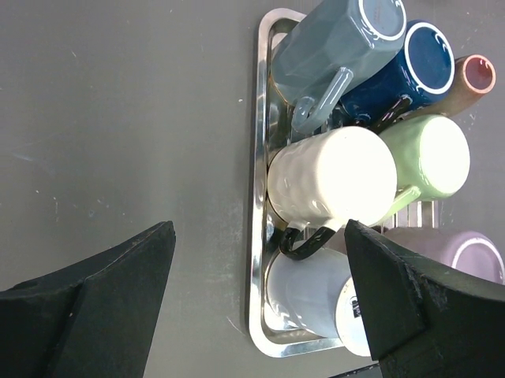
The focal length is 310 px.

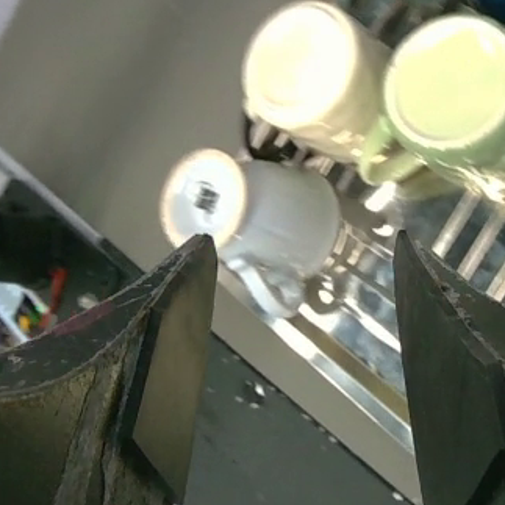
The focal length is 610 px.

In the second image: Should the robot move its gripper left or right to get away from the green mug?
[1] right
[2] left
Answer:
2
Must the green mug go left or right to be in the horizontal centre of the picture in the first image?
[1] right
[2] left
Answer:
2
